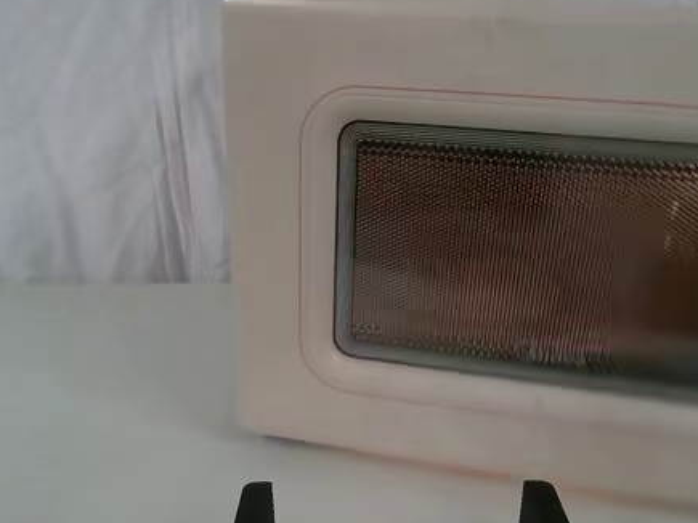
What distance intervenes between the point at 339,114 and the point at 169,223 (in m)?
0.413

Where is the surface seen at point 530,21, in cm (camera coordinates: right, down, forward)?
(8.6, -11.4, 30.3)

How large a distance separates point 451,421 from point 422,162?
157mm

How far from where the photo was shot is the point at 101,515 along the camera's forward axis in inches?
13.26

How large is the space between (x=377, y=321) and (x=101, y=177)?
1.375 feet

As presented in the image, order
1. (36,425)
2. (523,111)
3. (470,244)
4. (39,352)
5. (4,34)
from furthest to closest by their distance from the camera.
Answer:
(4,34) > (39,352) > (36,425) > (470,244) > (523,111)

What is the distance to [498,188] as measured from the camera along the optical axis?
328 mm

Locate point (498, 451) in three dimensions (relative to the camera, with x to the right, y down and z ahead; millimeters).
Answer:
(90, 114, 375)

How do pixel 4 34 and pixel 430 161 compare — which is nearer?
pixel 430 161

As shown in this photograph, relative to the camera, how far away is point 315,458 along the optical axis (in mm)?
380

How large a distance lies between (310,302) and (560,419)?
0.525 ft

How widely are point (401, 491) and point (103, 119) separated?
480 mm

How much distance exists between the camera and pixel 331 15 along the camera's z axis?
11.56 inches

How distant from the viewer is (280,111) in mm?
306

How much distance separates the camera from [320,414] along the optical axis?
0.374 m

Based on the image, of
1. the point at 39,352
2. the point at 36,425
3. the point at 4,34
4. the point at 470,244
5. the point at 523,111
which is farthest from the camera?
the point at 4,34

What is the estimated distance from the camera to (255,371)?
0.358 metres

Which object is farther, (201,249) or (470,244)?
(201,249)

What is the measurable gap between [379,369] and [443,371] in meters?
0.038

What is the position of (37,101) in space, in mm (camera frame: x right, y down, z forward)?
(-303, -156, 629)

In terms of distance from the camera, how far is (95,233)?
675mm

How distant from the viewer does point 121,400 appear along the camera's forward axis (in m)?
0.439

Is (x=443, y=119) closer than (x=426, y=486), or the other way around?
(x=443, y=119)
